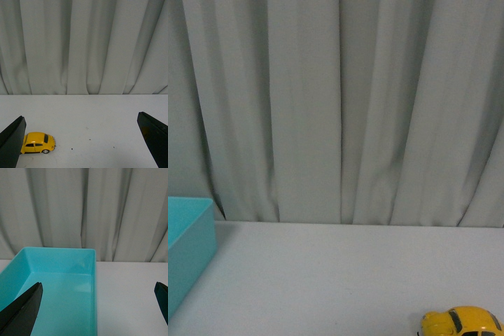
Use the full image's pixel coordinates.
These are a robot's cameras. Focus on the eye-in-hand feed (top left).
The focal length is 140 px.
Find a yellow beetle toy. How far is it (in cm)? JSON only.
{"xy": [38, 142], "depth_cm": 33.7}
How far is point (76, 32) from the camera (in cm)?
40.0
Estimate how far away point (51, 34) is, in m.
0.426
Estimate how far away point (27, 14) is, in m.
0.387
